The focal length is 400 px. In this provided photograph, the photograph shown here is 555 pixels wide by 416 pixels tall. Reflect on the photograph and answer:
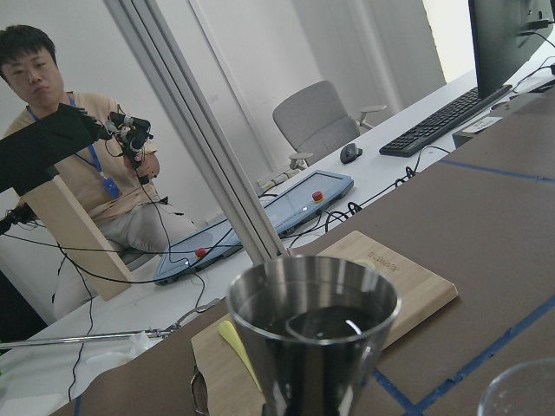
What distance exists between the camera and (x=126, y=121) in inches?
48.52

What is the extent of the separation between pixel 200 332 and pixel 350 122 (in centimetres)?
196.9

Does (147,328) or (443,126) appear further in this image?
(443,126)

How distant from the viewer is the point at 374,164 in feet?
4.074

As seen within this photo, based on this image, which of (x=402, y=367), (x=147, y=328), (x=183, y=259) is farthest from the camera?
(x=183, y=259)

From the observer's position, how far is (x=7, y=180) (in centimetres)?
110.1

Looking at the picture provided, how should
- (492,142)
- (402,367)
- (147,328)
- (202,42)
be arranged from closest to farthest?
(402,367), (492,142), (147,328), (202,42)

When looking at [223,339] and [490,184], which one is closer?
[223,339]

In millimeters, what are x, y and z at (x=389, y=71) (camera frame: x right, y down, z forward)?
(702, -872, 2532)

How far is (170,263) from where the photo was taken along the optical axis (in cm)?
121.1

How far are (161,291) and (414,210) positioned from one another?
2.457ft

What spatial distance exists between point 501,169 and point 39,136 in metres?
1.120

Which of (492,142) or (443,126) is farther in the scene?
(443,126)

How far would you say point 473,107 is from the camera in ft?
4.021

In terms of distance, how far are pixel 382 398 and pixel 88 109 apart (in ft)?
5.545

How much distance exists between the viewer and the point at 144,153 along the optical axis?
1485 millimetres

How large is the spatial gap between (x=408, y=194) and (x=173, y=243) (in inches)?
32.93

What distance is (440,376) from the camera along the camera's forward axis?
407 millimetres

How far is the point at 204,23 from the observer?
2.424 meters

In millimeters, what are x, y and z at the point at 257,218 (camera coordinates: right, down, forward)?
(-36, 15, 692)

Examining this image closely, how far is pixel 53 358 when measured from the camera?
42.82 inches

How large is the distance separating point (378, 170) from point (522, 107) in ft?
1.347

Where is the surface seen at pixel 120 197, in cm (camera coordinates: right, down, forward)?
(-65.1, -5.5, 167.3)
